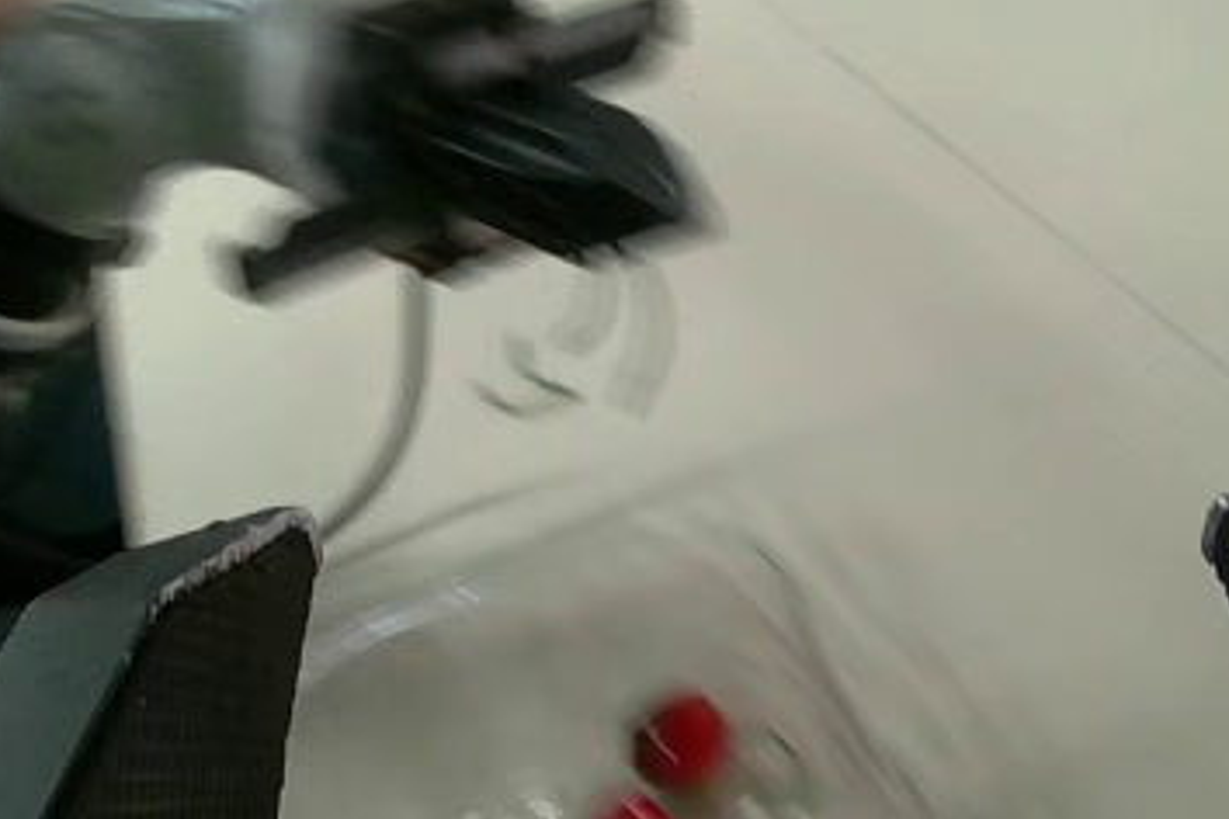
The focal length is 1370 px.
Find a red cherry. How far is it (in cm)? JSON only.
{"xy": [682, 747], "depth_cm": 38.5}
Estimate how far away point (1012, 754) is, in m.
0.381
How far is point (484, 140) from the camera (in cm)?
27.7
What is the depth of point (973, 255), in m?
0.550
